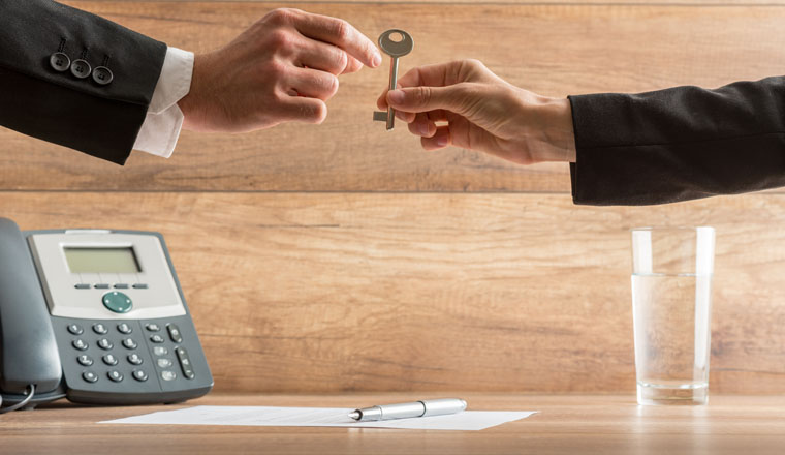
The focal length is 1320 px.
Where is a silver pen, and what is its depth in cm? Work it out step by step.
Location: (409, 410)
Edge pixels: (349, 416), (465, 404)
Span in pixels = √((465 - 349)² + (416 - 404)²) = 117 px
Physical span ≈ 9.3 cm
Depth = focal length × physical span / span in pixels = 1320 × 9.3 / 117 = 104.9 cm
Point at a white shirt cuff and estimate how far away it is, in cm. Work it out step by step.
Location: (166, 104)
Edge pixels: (153, 154), (182, 50)
Span in pixels = √((182 - 153)² + (154 - 50)²) = 108 px
Physical span ≈ 9.1 cm
Depth = focal length × physical span / span in pixels = 1320 × 9.1 / 108 = 111.2 cm
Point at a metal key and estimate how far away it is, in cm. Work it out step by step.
Location: (395, 55)
Edge pixels: (387, 129), (398, 29)
Span in pixels = √((398 - 387)² + (129 - 29)²) = 101 px
Physical span ≈ 9.0 cm
Depth = focal length × physical span / span in pixels = 1320 × 9.0 / 101 = 117.6 cm
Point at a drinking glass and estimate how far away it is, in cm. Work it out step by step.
Location: (672, 313)
Edge pixels: (672, 229), (672, 402)
Span in pixels = 402 - 229 = 173 px
Physical span ≈ 16.2 cm
Depth = focal length × physical span / span in pixels = 1320 × 16.2 / 173 = 123.6 cm
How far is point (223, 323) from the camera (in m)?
1.369
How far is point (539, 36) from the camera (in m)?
1.408
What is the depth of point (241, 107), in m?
1.119
